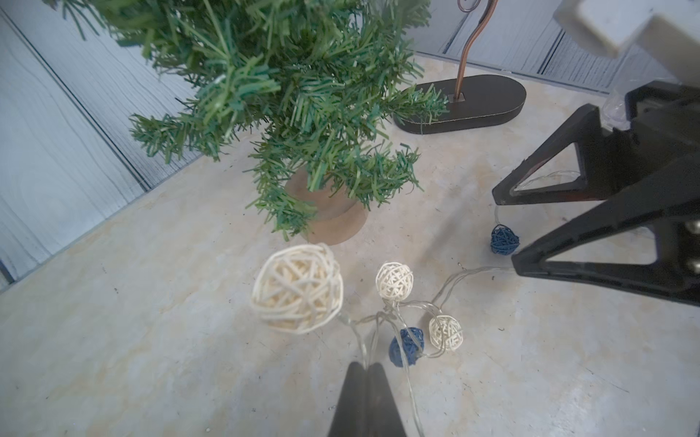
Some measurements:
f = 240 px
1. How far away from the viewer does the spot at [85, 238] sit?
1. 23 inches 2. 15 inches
2
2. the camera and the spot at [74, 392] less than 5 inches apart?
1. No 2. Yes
1
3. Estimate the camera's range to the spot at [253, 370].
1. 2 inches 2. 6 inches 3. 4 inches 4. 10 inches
4
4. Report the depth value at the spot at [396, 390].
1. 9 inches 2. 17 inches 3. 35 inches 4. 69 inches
1
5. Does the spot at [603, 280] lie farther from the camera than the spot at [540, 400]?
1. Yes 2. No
2
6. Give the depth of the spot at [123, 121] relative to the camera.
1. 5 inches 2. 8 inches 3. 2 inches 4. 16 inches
4
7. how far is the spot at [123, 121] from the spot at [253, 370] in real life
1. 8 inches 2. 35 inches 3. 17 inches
3
